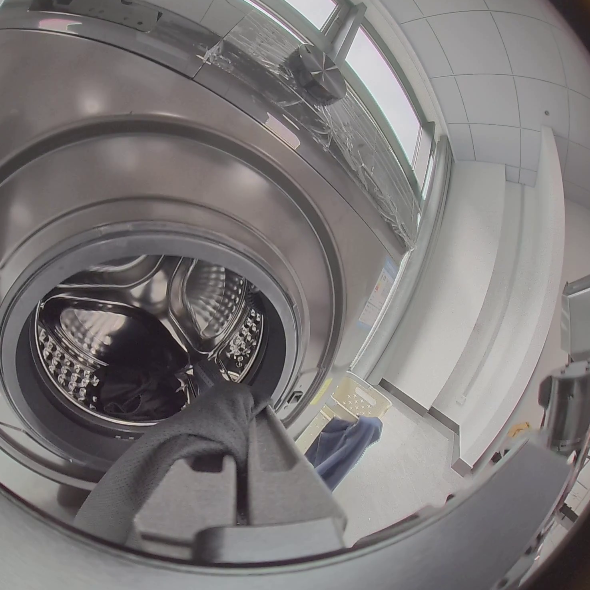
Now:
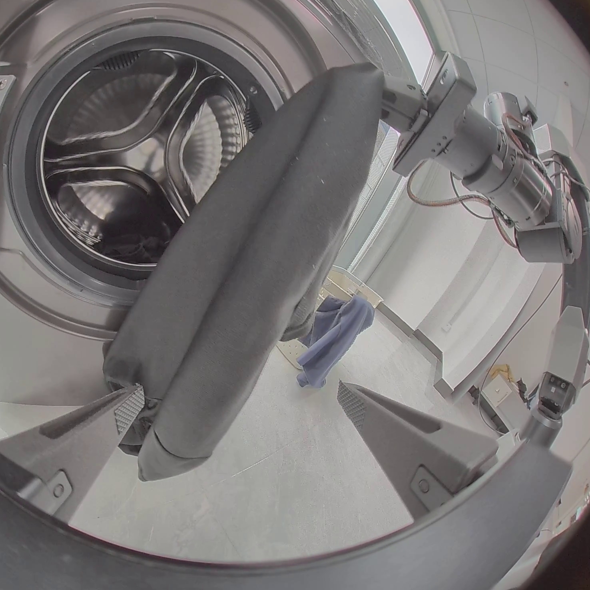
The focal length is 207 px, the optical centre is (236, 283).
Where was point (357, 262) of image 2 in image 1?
[363, 347]
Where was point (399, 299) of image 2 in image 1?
[410, 380]
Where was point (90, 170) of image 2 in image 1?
[90, 301]
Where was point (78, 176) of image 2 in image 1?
[79, 304]
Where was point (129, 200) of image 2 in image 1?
[130, 330]
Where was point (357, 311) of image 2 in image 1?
[364, 432]
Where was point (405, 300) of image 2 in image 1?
[417, 380]
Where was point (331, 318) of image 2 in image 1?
[337, 439]
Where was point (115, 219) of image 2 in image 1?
[115, 346]
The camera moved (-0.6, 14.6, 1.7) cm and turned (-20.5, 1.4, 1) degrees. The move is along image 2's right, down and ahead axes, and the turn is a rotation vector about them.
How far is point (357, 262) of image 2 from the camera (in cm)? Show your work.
Match in image 1: (363, 347)
Lens distortion: too large to triangulate
Estimated depth ≈ 187.6 cm
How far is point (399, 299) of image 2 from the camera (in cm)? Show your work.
Match in image 1: (410, 380)
Lens distortion: too large to triangulate
Estimated depth ≈ 180.6 cm
